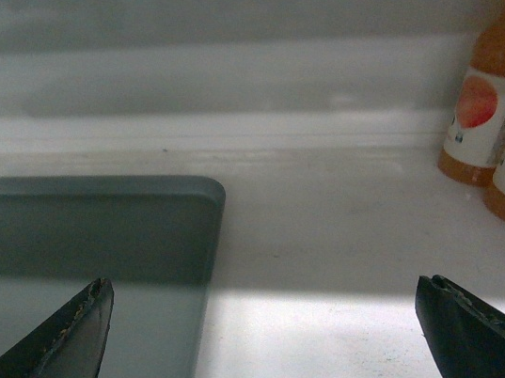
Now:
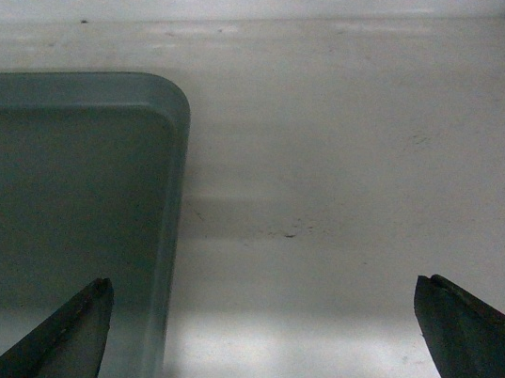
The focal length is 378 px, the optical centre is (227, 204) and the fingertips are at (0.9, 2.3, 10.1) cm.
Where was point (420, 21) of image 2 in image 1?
[367, 150]
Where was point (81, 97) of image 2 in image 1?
[162, 188]
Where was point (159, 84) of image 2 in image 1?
[209, 182]
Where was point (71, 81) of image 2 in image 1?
[159, 180]
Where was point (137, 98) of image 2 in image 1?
[195, 189]
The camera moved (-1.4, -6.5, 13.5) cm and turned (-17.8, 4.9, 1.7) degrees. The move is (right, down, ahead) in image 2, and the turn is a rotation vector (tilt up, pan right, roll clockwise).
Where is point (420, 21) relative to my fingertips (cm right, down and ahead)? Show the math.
Same point in image 1: (367, 150)
Lens distortion: small
Corrected for the turn = (367, 150) rotated by (17.8, -4.9, -1.7) degrees = (339, 20)
Shift in x = 339 - 420 = -81 px
Pixels from centre = 339 - 227 = 112 px
Depth = (focal length * move right - pixels from centre * move ahead) / shift = (378 * (-1.4) - 112 * 13.5) / (-81) = (-529.2 - 1512) / (-81) = -2041.2 / (-81) = 25.2 cm
Right of the camera: about 13.1 cm
Down from the camera: about -12.4 cm
Offset = (right, down, depth) - fingertips = (13.1, -12.4, 25.2) - (0.9, 2.3, 10.1) = (12.2, -14.7, 15.1) cm
Between the fingers? no
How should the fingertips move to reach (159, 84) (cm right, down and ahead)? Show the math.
Same point in image 1: (209, 182)
Lens distortion: small
Corrected for the turn = (209, 182) rotated by (17.8, -4.9, -1.7) degrees = (171, 58)
Shift in y = 58 - 84 = -26 px
Pixels from centre = 58 - 204 = -146 px
Depth = (focal length * move down - pixels from centre * move ahead) / shift = (378 * (-6.5) - (-146) * 13.5) / (-26) = (-2457 - (-1971)) / (-26) = -486 / (-26) = 18.7 cm
Right of the camera = (x - centre x) * depth / focal length = (159 - 227) * 18.7 / 378 = -3.4 cm
Down from the camera = (y - centre y) * depth / focal length = (84 - 204) * 18.7 / 378 = -5.9 cm
Offset = (right, down, depth) - fingertips = (-3.4, -5.9, 18.7) - (0.9, 2.3, 10.1) = (-4.3, -8.2, 8.6) cm
Between the fingers? no
